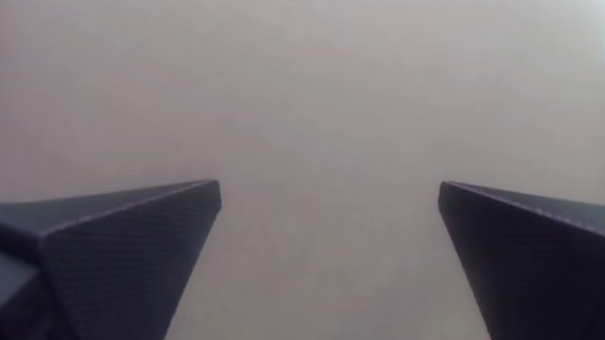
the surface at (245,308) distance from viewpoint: 30.8 cm
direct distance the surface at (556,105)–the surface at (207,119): 36.7 cm
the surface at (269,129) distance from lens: 31.0 cm
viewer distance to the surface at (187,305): 30.6 cm
